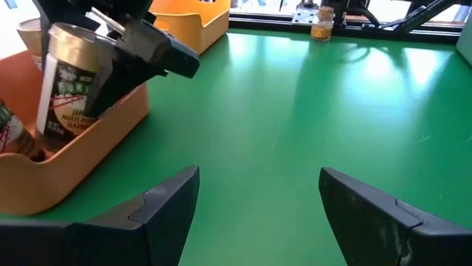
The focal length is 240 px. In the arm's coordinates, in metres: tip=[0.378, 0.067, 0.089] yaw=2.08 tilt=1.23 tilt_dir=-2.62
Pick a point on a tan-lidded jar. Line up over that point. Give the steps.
Tan-lidded jar: at (70, 81)
Going straight down, the gripper lands at: (255, 265)
Gap right in the picture ≈ -0.150 m
Gap up in the picture ≈ 0.105 m
Picture right, in the arm's axes = (cos(yaw), sin(yaw)) = (cos(2.08), sin(2.08)) = (-0.487, 0.873)
Picture up, in the arm's axes = (-sin(yaw), cos(yaw)) = (-0.873, -0.487)
Move = gap right * picture right + gap up * picture up = -0.150 * (-0.487, 0.873) + 0.105 * (-0.873, -0.487) = (-0.019, -0.182) m
Goal = tip + move = (0.378, 0.067) + (-0.019, -0.182) = (0.359, -0.115) m
Distance to move = sqrt((-0.019)^2 + (-0.182)^2) = 0.183 m
Lined up already (within 0.02 m)? 0.183 >= 0.02, so no
